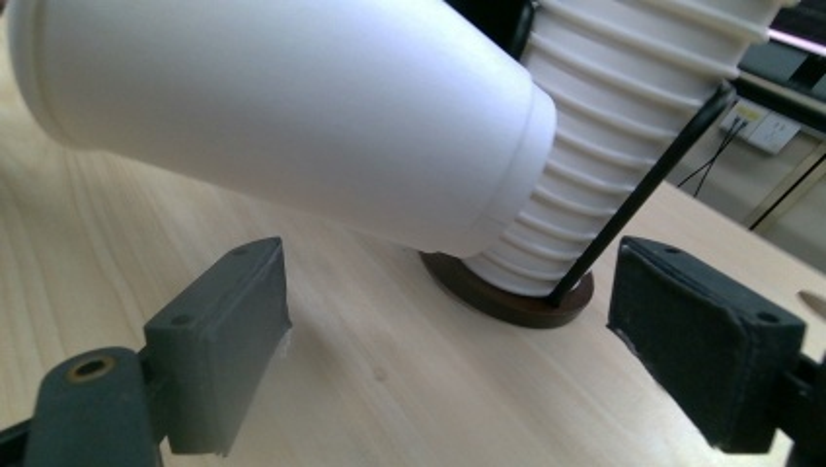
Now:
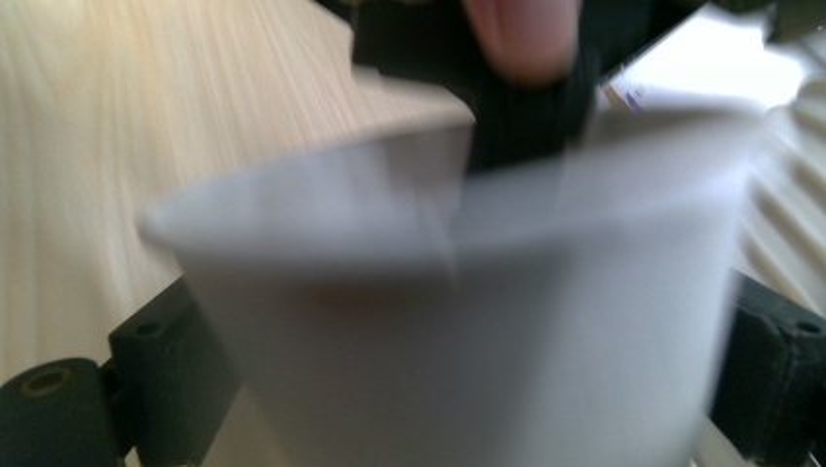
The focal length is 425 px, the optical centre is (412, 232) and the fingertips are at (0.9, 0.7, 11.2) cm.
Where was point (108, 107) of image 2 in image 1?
[77, 176]
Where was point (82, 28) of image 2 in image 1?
[39, 122]
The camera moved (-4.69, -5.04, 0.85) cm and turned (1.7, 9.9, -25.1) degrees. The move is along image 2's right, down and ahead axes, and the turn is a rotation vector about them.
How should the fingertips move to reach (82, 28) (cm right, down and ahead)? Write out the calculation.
In image 1: (39, 122)
Lens distortion: small
Corrected for the turn = (39, 122) rotated by (-1.7, -9.9, 25.1) degrees = (-6, -72)
Parallax in y = -72 - 28 = -100 px
Pixels from centre = -72 - 232 = -304 px
Depth = (focal length * move down - pixels from centre * move ahead) / parallax = (425 * (-5.04) - (-304) * 0.85) / (-100) = (-2142 - (-258.4)) / (-100) = -1883.6 / (-100) = 18.8 cm
Right of the camera: about -14.7 cm
Down from the camera: about -9.2 cm
From the fingertips = (right, down, depth) - fingertips = (-14.7, -9.2, 18.8) - (0.9, 0.7, 11.2) = (-15.6, -9.9, 7.6) cm
Between the fingers? no
